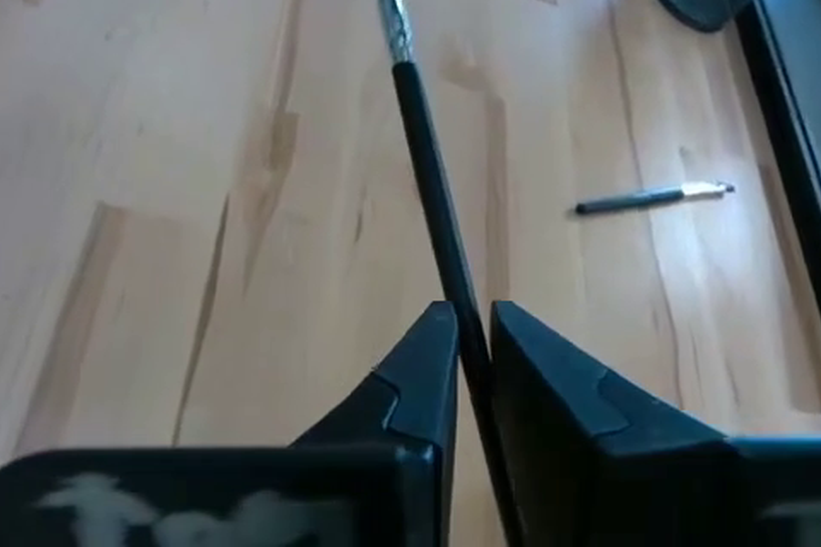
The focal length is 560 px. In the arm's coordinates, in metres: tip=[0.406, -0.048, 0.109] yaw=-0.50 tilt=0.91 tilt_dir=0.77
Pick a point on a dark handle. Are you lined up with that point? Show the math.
Dark handle: at (433, 212)
Going straight down, the gripper lands at: (339, 427)
Offset right in the image ≈ -0.012 m (as if seen from straight overhead; perspective puts the point's pixel right of the landing spot)
Offset up in the image ≈ 0.022 m
Image right, in the arm's axes = (cos(yaw), sin(yaw)) = (cos(-0.50), sin(-0.50)) = (0.878, -0.479)
Image up, in the arm's axes = (-sin(yaw), cos(yaw)) = (0.479, 0.878)
Move = offset right × image right + offset up × image up = -0.012 × (0.878, -0.479) + 0.022 × (0.479, 0.878) = (0.000, 0.025) m
Target = tip + move = (0.406, -0.048) + (0.000, 0.025) = (0.406, -0.023) m
Length of the move = √(0.000² + 0.025²) = 0.025 m
Lined up (within 0.02 m)? 0.025 ≥ 0.02, so no
